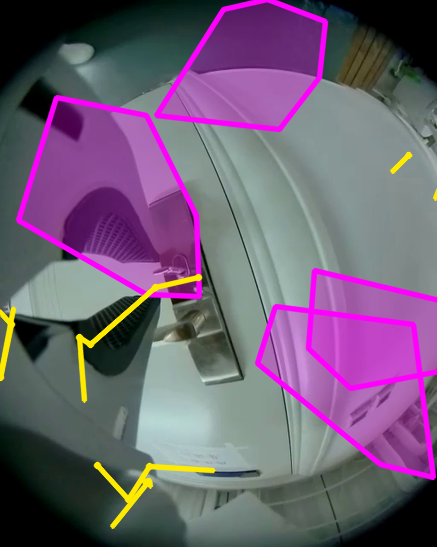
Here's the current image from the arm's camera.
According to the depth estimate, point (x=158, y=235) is 194 mm from the camera.
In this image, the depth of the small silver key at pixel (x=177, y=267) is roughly 189 mm.
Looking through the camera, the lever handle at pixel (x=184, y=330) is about 140 mm away.
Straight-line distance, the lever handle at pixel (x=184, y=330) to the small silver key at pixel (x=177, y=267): 92 mm.
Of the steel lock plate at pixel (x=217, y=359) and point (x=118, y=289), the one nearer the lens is the steel lock plate at pixel (x=217, y=359).
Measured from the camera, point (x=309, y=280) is 154 mm away.
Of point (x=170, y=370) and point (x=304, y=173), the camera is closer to point (x=304, y=173).
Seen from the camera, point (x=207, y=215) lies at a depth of 189 mm.
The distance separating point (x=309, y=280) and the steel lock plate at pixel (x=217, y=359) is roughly 179 mm.
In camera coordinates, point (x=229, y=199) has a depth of 181 mm.
